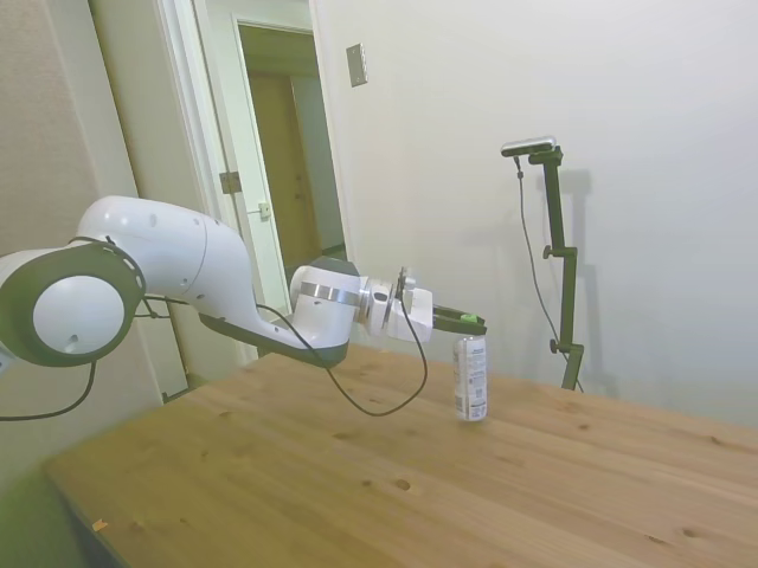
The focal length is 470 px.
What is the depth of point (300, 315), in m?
0.736
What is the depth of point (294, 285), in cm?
81.7
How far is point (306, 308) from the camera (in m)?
0.730
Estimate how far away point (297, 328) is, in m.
0.729
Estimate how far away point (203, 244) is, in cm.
55.0
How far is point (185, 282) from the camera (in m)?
0.555
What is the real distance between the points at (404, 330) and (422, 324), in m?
0.031
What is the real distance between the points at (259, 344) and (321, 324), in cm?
10.3
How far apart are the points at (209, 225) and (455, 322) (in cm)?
44.4
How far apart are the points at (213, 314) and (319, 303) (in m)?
0.171
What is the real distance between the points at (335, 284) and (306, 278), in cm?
5.5
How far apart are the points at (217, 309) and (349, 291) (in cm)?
21.4
